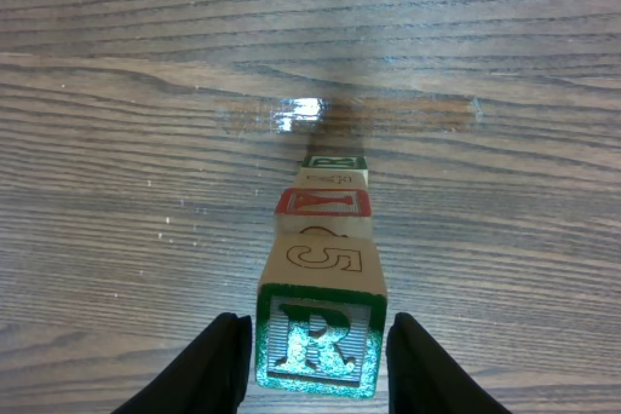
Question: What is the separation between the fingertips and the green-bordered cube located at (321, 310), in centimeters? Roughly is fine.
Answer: roughly 1 centimeter

